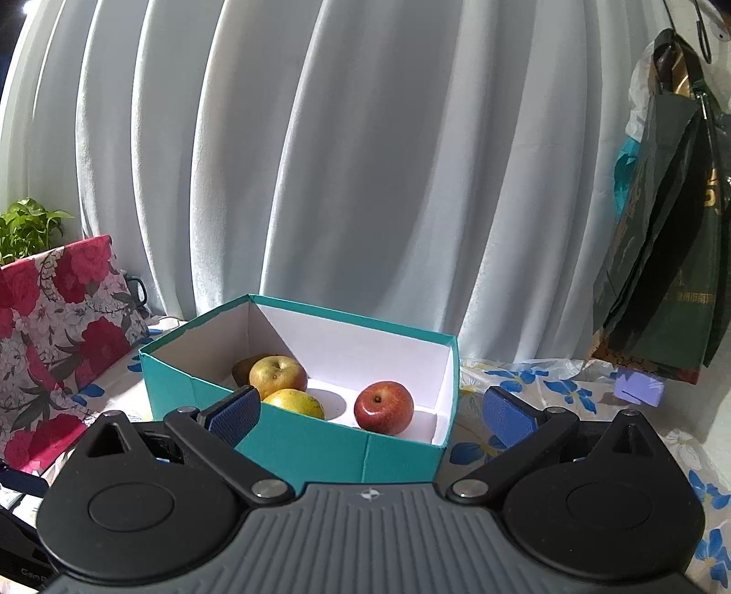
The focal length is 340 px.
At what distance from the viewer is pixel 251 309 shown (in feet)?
1.50

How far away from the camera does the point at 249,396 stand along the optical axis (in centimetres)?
11.3

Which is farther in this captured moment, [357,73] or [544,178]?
[544,178]

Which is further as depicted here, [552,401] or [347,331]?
[552,401]

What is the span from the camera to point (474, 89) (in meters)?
0.42

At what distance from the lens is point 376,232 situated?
0.52 meters

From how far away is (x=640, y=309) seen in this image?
324 mm

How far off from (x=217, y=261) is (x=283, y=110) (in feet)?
0.86

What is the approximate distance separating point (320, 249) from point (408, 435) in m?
0.30

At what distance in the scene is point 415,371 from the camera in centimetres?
42.3

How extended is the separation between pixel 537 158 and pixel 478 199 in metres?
0.12

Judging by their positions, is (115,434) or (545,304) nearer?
(115,434)

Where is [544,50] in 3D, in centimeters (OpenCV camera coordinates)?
(28.1, -41.2, 37.5)

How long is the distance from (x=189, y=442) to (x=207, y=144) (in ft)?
1.66

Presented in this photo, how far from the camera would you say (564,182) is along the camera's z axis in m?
0.45

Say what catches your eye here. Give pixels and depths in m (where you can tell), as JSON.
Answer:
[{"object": "hanging dark bag", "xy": [663, 255]}, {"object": "teal box", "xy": [320, 446], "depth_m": 0.234}]

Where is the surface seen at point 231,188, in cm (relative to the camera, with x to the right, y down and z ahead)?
(-21.4, -18.5, 47.7)

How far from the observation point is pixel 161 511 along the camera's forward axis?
1.69 inches
